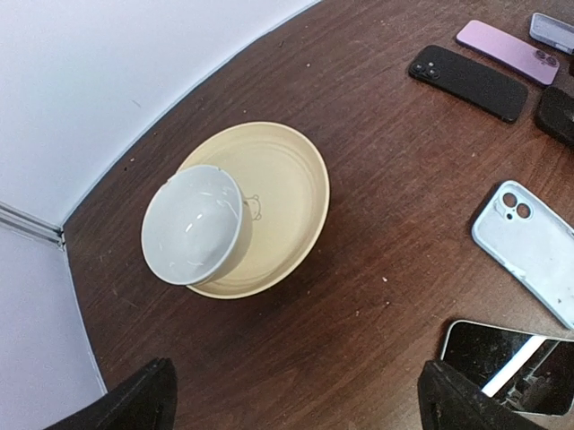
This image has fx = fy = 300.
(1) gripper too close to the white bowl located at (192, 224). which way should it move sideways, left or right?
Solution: right
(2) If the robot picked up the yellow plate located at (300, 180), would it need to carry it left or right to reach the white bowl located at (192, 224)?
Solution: left
